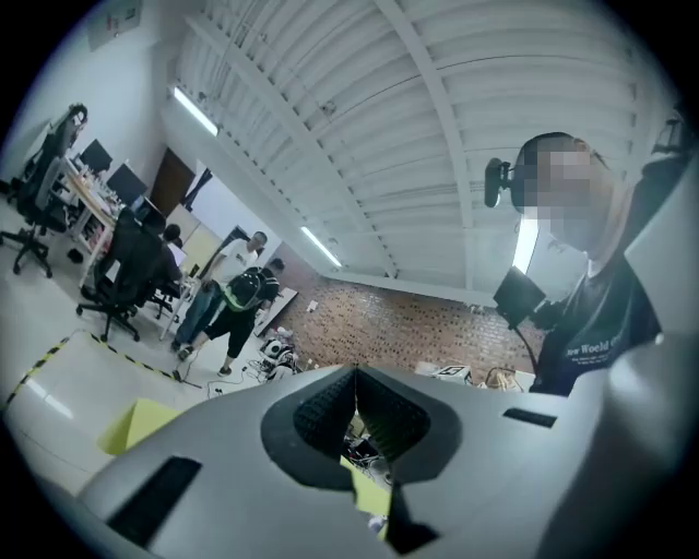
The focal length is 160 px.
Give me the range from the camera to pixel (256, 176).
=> About 260 cm
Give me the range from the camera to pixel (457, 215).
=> About 177 cm
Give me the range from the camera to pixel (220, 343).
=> About 235 cm
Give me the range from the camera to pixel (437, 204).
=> About 178 cm
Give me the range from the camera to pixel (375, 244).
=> About 293 cm
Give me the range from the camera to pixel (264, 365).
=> About 262 cm
